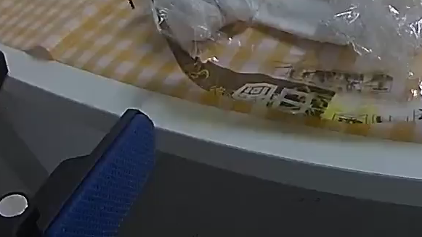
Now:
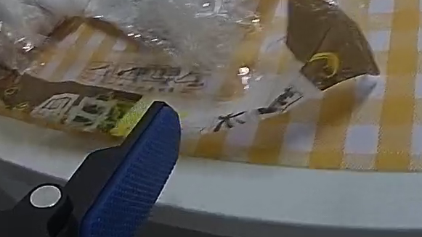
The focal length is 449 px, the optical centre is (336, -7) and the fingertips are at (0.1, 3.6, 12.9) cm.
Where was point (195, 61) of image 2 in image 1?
[396, 70]
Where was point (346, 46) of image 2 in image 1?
out of view
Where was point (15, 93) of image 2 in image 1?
[202, 78]
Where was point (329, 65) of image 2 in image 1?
out of view
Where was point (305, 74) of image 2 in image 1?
out of view
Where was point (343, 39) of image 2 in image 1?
out of view
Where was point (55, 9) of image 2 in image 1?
[230, 12]
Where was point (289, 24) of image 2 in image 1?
out of view
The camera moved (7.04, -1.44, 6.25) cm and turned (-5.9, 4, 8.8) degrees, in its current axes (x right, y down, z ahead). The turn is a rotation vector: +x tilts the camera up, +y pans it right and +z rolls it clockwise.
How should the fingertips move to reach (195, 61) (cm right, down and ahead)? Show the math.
Match in image 1: (396, 70)
Lens distortion: small
Without the rotation = (396, 70) rotated by (5.9, -4, -8.8) degrees = (371, 15)
Disparity in x = 371 − 195 = 176 px
Pixels from centre = 371 − 336 = 35 px
Depth = (focal length × move right − pixels from centre × move ahead) / disparity = (449 × 7.04 − 35 × 6.25) / 176 = (3160.96 − 218.75) / 176 = 2942.21 / 176 = 16.7 cm
Right of the camera ≈ -5.5 cm
Down from the camera ≈ 2.6 cm
Offset = (right, down, depth) − fingertips = (-5.5, 2.6, 16.7) − (0.1, 3.6, 12.9) = (-5.6, -1.0, 3.8) cm
Between the fingers? no
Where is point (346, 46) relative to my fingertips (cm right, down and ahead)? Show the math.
Match in image 1: out of view, so can't triangulate
Estimated depth ≈ 14.0 cm
Right of the camera = (x − centre x) × depth / focal length = (346 − 336) × 14.0 / 449 = 0.3 cm
Down from the camera = (y − centre y) × depth / focal length = (46 − (-7)) × 14.0 / 449 = 1.7 cm
Offset = (right, down, depth) − fingertips = (0.3, 1.7, 14.0) − (0.1, 3.6, 12.9) = (0.2, -1.9, 1.1) cm
Between the fingers? no
